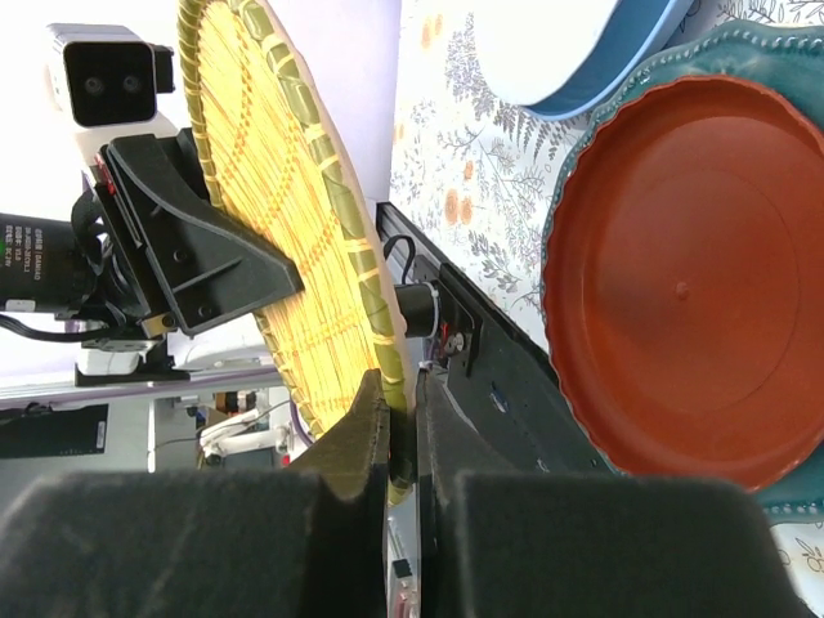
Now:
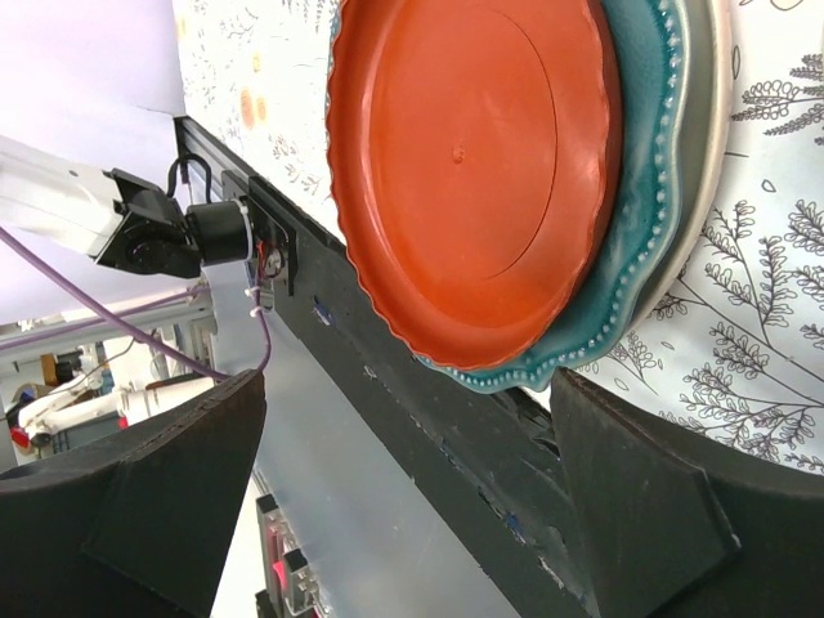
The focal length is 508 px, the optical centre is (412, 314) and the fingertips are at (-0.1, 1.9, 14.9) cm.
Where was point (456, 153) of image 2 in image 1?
[680, 291]
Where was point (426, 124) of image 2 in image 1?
[650, 259]
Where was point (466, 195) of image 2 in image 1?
[687, 329]
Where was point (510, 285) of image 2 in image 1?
[728, 423]
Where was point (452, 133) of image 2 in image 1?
[678, 272]
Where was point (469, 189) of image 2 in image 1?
[690, 325]
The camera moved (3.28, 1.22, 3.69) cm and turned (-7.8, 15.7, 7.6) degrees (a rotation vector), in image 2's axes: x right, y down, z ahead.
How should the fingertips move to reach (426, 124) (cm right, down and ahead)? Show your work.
In image 1: (650, 259)
Lens distortion: small
With the camera's turn undone = (650, 259) rotated by (7.8, -15.7, -7.6) degrees = (487, 174)
Disparity in x = 487 - 426 = 61 px
Pixels from centre = 487 - 412 = 75 px
Depth = (focal length × move right - pixels from centre × move ahead) / disparity = (508 × 3.28 - 75 × 3.69) / 61 = (1666.24 - 276.75) / 61 = 1389.49 / 61 = 22.8 cm
Right of the camera = (x - centre x) × depth / focal length = (426 - 412) × 22.8 / 508 = 0.6 cm
Down from the camera = (y - centre y) × depth / focal length = (124 - 314) × 22.8 / 508 = -8.5 cm
From the fingertips = (right, down, depth) - fingertips = (0.6, -8.5, 22.8) - (-0.1, 1.9, 14.9) = (0.7, -10.4, 7.9) cm
Between the fingers? no
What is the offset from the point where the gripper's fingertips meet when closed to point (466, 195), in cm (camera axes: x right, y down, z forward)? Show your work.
In image 1: (687, 329)
Lens distortion: small
With the camera's turn undone = (687, 329) rotated by (7.8, -15.7, -7.6) degrees = (524, 237)
Disparity in x = 524 - 466 = 58 px
Pixels from centre = 524 - 412 = 112 px
Depth = (focal length × move right - pixels from centre × move ahead) / disparity = (508 × 3.28 - 112 × 3.69) / 58 = (1666.24 - 413.28) / 58 = 1252.96 / 58 = 21.6 cm
Right of the camera = (x - centre x) × depth / focal length = (466 - 412) × 21.6 / 508 = 2.3 cm
Down from the camera = (y - centre y) × depth / focal length = (195 - 314) × 21.6 / 508 = -5.1 cm
From the fingertips = (right, down, depth) - fingertips = (2.3, -5.1, 21.6) - (-0.1, 1.9, 14.9) = (2.4, -7.0, 6.7) cm
Between the fingers? no
